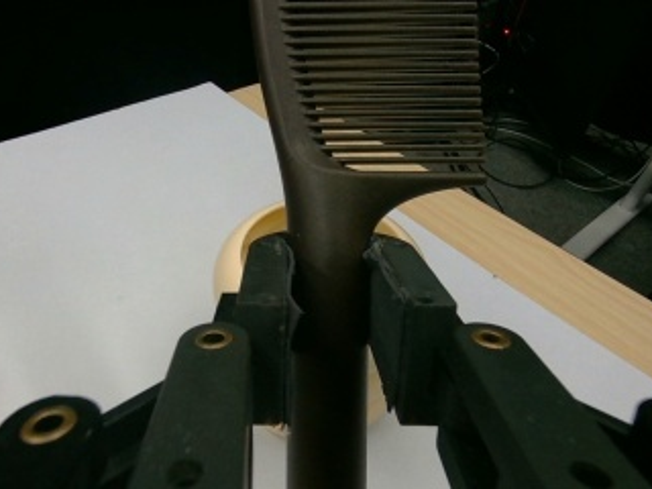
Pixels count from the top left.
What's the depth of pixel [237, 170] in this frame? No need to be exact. 41 cm
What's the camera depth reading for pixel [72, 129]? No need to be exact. 44 cm
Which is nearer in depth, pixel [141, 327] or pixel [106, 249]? pixel [141, 327]
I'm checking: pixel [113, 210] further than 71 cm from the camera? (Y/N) N
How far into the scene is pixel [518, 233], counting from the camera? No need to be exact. 41 cm
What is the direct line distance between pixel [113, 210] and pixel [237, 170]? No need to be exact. 12 cm
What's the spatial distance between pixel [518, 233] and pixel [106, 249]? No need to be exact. 35 cm
